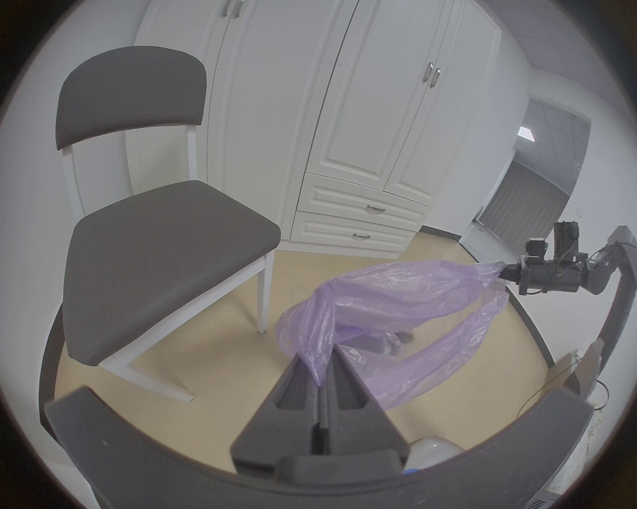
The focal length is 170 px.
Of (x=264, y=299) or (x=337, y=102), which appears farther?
(x=337, y=102)

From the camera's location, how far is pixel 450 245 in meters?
1.852

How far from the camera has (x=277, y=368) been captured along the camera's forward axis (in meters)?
0.494

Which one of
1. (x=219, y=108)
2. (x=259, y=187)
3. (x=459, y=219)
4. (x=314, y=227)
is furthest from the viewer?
(x=459, y=219)

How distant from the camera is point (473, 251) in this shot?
2.024m

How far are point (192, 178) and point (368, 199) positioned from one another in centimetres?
73.6

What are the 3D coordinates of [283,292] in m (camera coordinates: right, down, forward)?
(-0.154, 0.164, 0.743)

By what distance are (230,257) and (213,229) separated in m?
0.078

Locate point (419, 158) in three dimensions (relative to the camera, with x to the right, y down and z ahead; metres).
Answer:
(0.502, -0.476, 0.701)

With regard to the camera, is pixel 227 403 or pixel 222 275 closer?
pixel 222 275

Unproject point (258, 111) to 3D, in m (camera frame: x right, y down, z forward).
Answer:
(-0.210, -0.510, 0.479)

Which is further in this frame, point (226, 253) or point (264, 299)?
point (264, 299)

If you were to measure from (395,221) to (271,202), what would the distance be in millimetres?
689

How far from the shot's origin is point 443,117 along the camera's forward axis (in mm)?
556

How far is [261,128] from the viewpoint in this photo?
522 millimetres

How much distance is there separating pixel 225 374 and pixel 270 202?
2.252 ft

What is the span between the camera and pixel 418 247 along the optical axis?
1.486 m

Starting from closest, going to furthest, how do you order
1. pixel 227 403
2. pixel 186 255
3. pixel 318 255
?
pixel 186 255 → pixel 227 403 → pixel 318 255

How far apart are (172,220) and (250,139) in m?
0.465

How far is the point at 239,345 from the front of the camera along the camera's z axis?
1.697ft

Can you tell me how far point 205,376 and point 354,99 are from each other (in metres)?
1.082

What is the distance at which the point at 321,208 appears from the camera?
0.806 metres

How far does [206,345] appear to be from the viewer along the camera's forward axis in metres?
0.475
